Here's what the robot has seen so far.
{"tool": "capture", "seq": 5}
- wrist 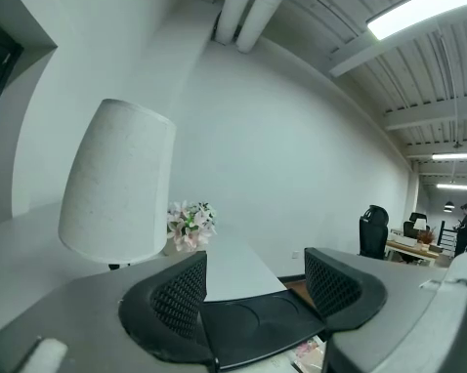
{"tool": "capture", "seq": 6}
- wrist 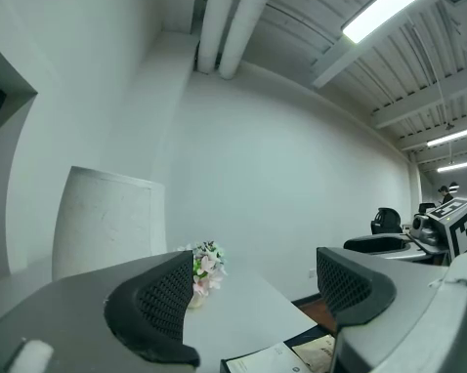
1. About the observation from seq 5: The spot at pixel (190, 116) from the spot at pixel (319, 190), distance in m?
The distance is about 1.49 meters.
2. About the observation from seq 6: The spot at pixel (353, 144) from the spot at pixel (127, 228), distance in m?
Looks like 2.40 meters.
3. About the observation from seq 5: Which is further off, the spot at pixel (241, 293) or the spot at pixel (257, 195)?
The spot at pixel (257, 195), it's more distant.
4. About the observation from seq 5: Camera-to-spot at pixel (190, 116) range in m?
Close to 1.08 meters.
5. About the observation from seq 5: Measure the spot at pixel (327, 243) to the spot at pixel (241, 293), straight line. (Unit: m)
Close to 1.74 meters.
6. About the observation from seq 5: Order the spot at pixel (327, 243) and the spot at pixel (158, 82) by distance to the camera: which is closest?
Looks like the spot at pixel (158, 82).
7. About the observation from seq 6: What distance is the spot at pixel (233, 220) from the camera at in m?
1.17 meters.
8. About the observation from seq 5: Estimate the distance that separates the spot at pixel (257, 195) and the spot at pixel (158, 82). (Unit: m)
Just about 1.17 meters.
